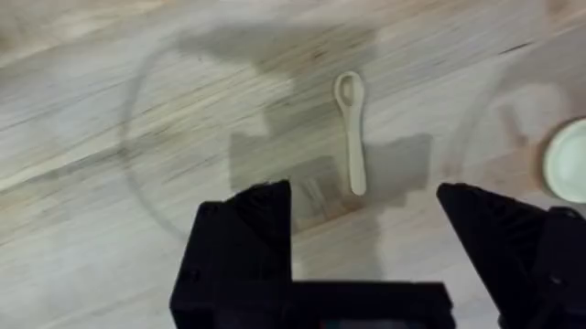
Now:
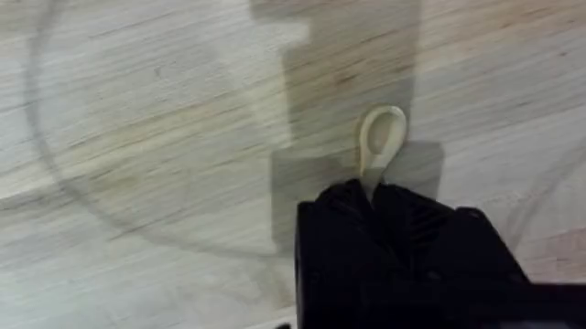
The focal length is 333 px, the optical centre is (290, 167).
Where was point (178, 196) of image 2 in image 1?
[213, 144]
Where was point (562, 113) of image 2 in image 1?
[467, 68]
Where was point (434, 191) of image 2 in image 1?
[393, 129]
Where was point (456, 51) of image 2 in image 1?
[387, 32]
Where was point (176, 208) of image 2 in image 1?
[212, 154]
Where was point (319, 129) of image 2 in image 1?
[305, 89]
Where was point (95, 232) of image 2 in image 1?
[156, 176]
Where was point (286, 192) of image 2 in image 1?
[287, 137]
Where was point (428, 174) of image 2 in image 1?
[387, 116]
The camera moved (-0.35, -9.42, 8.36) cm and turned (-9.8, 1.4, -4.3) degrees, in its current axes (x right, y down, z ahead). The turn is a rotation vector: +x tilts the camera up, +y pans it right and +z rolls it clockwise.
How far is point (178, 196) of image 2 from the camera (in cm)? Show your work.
Same point in image 1: (213, 144)
Lens distortion: small
With the camera's turn undone = (213, 144) rotated by (9.8, -1.4, 4.3) degrees = (206, 79)
Shift in y = 79 − 196 = -117 px
Pixels from centre = 79 − 167 = -88 px
Depth = (focal length × move down − pixels from centre × move ahead) ÷ shift = (333 × (-9.42) − (-88) × 8.36) ÷ (-117) = (-3136.86 − (-735.68)) ÷ (-117) = -2401.18 ÷ (-117) = 20.5 cm
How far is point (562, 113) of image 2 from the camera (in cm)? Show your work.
Same point in image 1: (467, 68)
Lens distortion: small
With the camera's turn undone = (467, 68) rotated by (9.8, -1.4, 4.3) degrees = (477, 18)
Shift in y = 18 − 113 = -95 px
Pixels from centre = 18 − 167 = -149 px
Depth = (focal length × move down − pixels from centre × move ahead) ÷ shift = (333 × (-9.42) − (-149) × 8.36) ÷ (-95) = (-3136.86 − (-1245.64)) ÷ (-95) = -1891.22 ÷ (-95) = 19.9 cm
